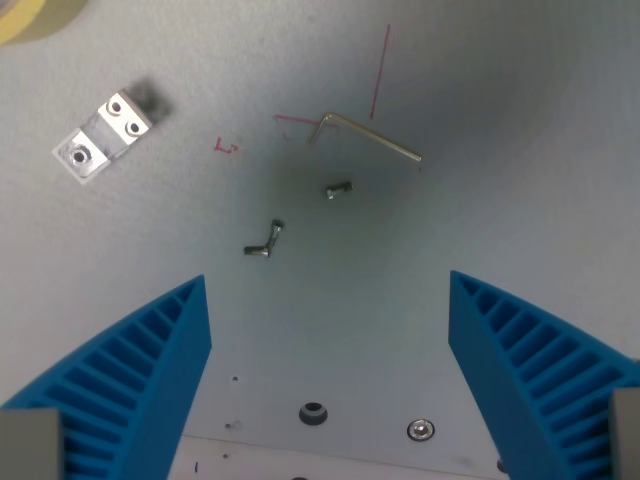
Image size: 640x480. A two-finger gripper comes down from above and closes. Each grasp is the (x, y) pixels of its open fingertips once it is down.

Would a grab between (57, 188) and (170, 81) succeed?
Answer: Yes

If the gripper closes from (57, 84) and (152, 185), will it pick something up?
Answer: Yes

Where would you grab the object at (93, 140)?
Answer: [[76, 98], [140, 168]]

